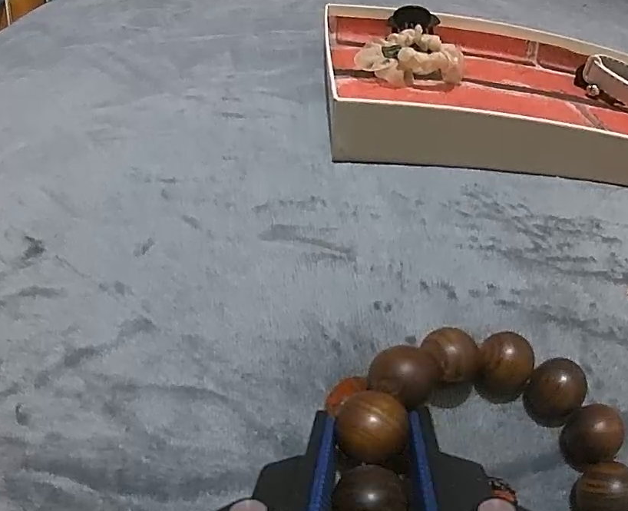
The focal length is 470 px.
Measure the straight-line distance from the spot at pixel (450, 94) to the spot at pixel (311, 133). Report lengths in centimeters.
approximately 12.2 cm

The spot at pixel (1, 423) is how far from the camera (centimeters)?
approximately 12.7 cm

What distance separates the spot at pixel (573, 49) from the camera (centimeters)?
approximately 40.1 cm

Report the depth value at the spot at pixel (311, 133). Report lengths in centimeters.
approximately 26.0 cm

the depth at the spot at pixel (450, 94) (centimeters)?
approximately 31.6 cm

Report the point-to-point distance between the spot at pixel (435, 296) and the spot at pixel (90, 211). Report lengths in centimeters.
approximately 16.1 cm

How far away from the viewer does the spot at pixel (435, 296) sit (centimeters)?
approximately 17.0 cm

